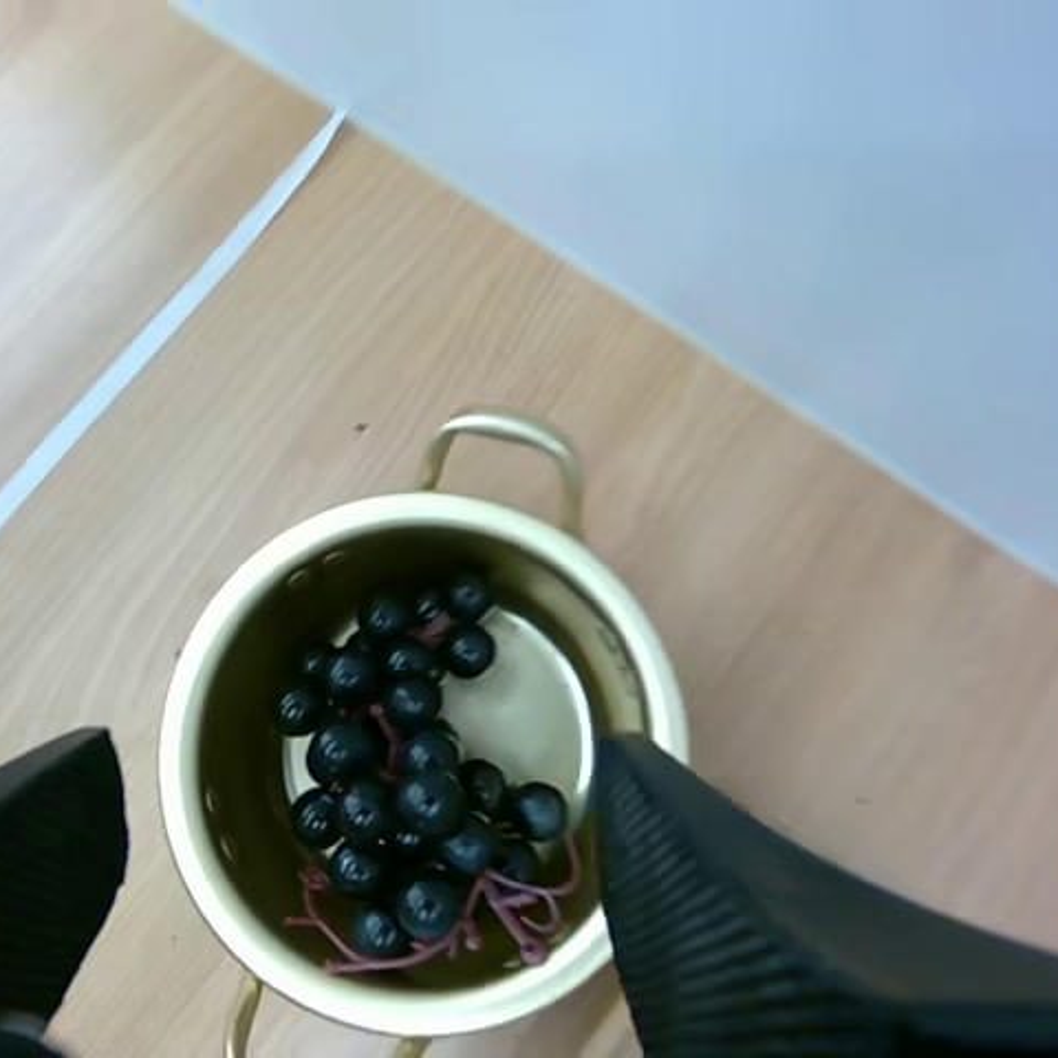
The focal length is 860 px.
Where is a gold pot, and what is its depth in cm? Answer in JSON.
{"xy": [578, 671], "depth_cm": 32.9}
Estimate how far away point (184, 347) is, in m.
0.38
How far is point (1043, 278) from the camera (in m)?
0.23
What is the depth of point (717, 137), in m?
0.26
